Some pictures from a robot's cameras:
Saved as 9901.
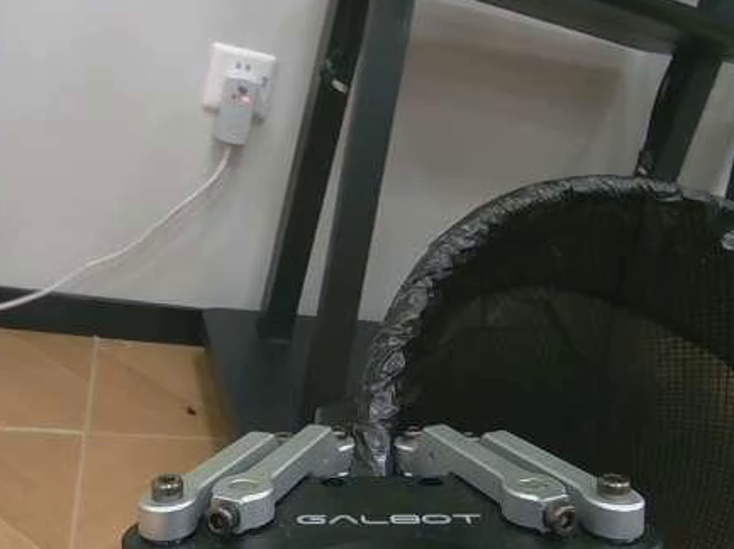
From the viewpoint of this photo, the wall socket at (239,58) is 34 in away.
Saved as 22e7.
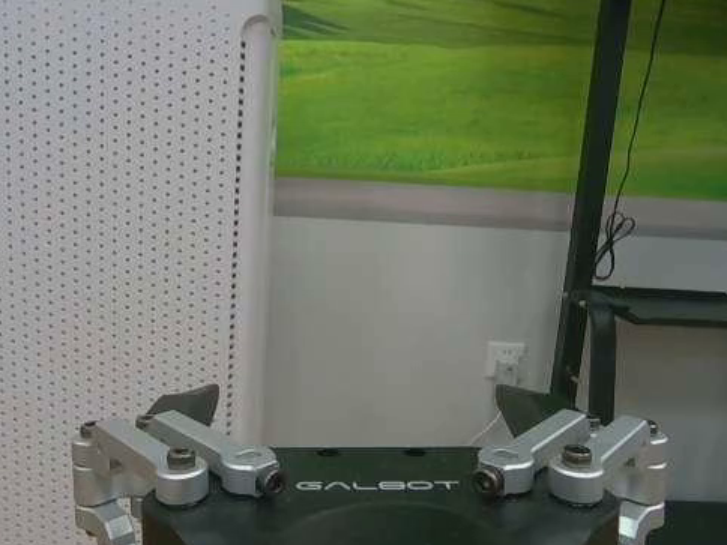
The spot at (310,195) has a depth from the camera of 50 in.
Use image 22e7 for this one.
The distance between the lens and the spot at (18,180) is 29 in.
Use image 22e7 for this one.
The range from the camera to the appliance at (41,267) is 29 in.
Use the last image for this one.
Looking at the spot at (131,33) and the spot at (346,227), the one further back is the spot at (346,227).
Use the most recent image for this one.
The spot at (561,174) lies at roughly 51 in from the camera.
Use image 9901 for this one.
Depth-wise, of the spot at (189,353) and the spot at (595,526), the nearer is the spot at (595,526).
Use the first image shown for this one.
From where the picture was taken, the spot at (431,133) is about 39 in away.
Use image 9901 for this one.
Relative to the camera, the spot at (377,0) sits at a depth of 25 in.
